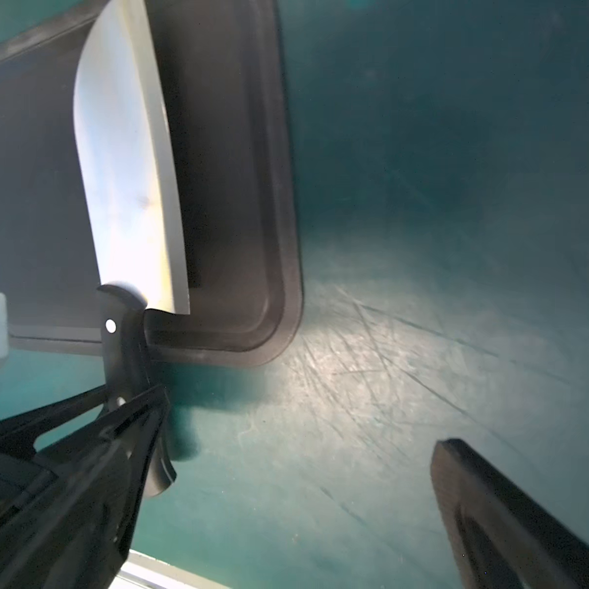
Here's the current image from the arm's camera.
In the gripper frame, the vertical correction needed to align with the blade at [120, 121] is 8.4 cm up.
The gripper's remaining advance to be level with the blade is 13.2 cm.
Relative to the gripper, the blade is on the left.
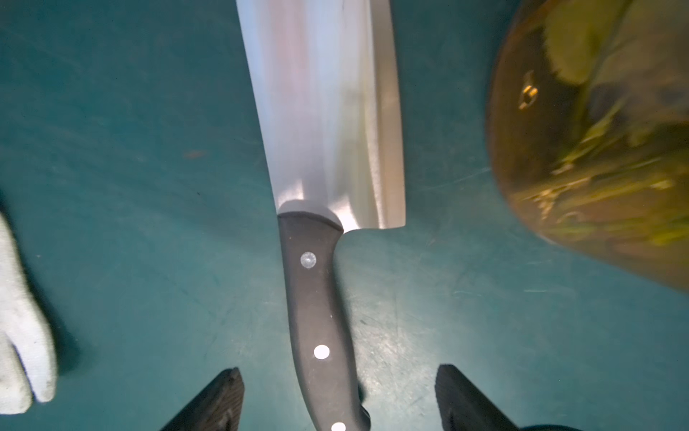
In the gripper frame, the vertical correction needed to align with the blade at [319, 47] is 10.7 cm up.
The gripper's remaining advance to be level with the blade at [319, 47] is 7.2 cm.
